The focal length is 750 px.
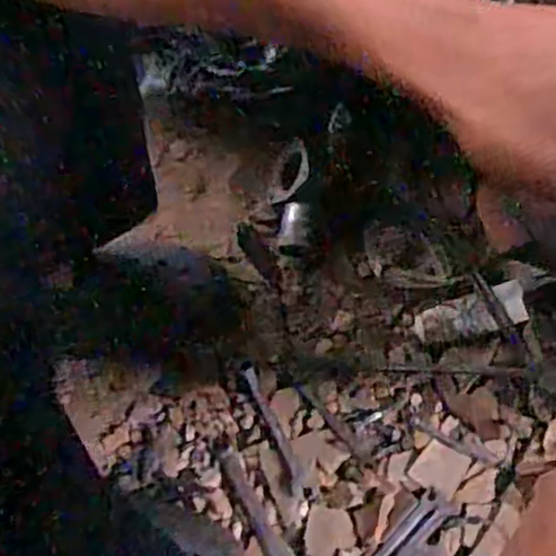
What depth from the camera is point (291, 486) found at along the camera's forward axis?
69.9 cm

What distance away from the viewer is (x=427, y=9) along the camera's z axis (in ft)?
0.859

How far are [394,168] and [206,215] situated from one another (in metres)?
0.193

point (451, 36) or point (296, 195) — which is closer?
point (451, 36)

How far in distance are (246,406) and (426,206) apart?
263 mm

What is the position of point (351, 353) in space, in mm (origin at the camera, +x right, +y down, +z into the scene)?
(74, 75, 734)

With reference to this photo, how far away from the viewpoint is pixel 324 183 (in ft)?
2.451

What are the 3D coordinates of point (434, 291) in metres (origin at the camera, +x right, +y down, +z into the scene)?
(0.156, 0.014, 0.728)

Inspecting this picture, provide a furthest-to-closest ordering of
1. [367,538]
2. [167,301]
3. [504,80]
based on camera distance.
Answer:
[167,301] > [367,538] > [504,80]

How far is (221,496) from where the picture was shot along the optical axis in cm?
70.7

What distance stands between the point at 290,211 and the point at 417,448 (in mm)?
263

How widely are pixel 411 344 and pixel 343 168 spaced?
0.184 metres

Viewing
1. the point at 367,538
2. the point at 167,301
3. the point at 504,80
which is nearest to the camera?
the point at 504,80

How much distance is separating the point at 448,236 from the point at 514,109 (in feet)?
1.617

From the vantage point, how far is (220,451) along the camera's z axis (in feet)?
2.369

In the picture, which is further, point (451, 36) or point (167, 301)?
point (167, 301)

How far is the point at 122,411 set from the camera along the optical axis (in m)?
0.736

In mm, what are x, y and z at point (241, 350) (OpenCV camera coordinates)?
(-33, 72, 743)

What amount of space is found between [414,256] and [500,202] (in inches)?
3.87

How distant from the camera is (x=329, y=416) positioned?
0.719 m

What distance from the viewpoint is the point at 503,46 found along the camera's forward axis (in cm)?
24.9

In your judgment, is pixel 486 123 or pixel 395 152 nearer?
pixel 486 123

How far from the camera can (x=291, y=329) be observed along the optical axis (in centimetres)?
74.5
